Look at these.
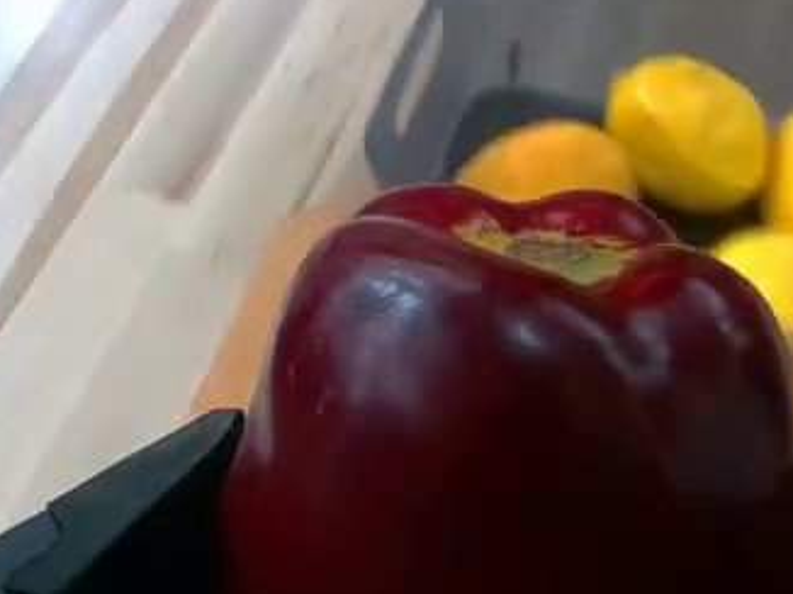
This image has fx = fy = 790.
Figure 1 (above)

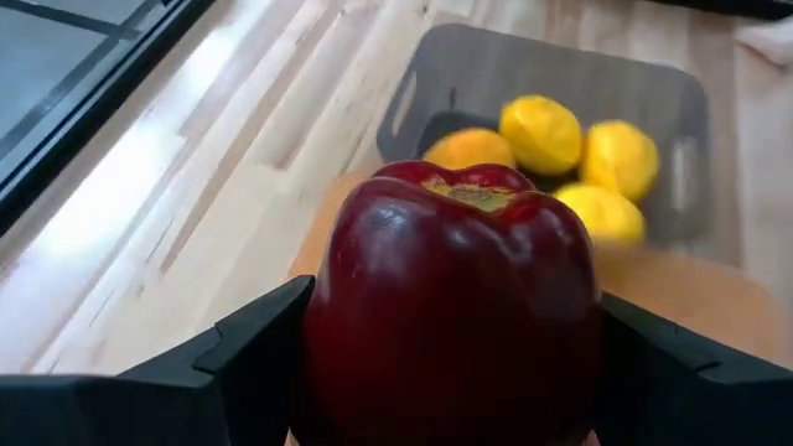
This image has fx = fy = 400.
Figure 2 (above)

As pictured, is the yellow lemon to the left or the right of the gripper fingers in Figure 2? Right.
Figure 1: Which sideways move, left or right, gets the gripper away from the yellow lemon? Left.
